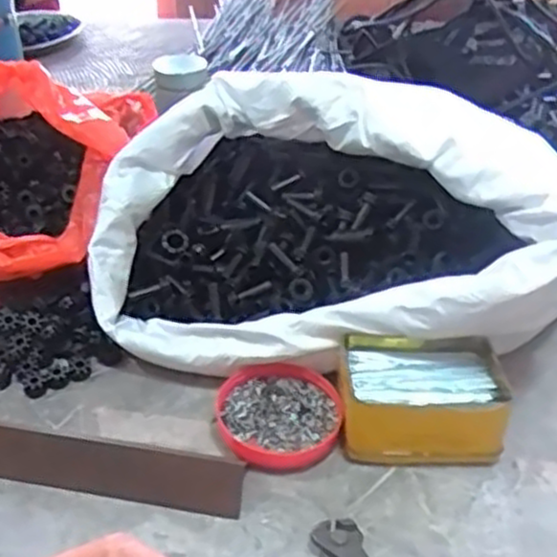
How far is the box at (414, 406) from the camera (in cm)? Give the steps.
Opposite edges: (339, 393), (511, 393)
Physical size ≈ 12.5 cm
Size in the image = 511 - 339 = 172 px
Focal length ≈ 750 px
Depth = focal length * physical size / size in the image = 750 * 12.5 / 172 = 54.5 cm
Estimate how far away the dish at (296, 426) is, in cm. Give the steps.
Opposite edges: (215, 417), (343, 417)
Physical size ≈ 9.4 cm
Size in the image = 343 - 215 = 128 px
Depth = focal length * physical size / size in the image = 750 * 9.4 / 128 = 55.1 cm
